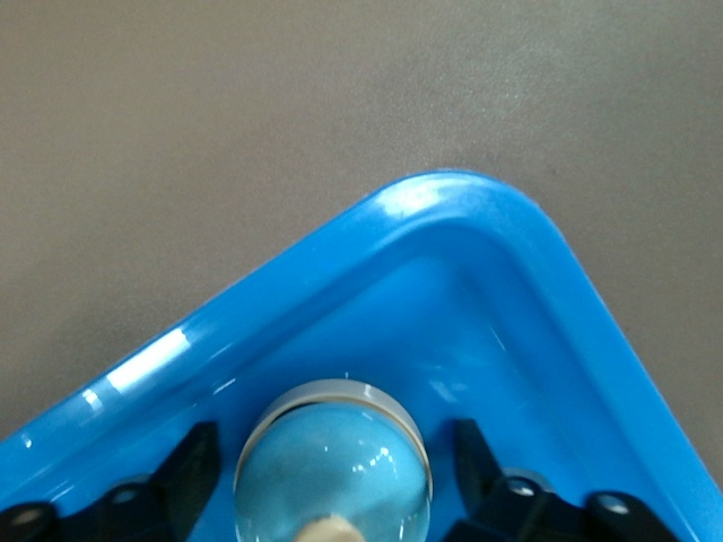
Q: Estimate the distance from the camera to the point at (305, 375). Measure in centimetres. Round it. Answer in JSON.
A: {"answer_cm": 15}
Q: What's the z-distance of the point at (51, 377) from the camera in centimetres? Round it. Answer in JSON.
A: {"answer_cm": 15}
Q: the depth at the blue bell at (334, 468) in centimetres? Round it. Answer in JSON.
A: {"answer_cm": 12}
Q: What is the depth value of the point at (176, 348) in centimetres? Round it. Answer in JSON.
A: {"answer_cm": 12}
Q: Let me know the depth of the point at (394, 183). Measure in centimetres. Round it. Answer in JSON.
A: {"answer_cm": 12}
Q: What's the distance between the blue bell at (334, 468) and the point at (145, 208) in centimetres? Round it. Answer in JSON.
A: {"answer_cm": 10}
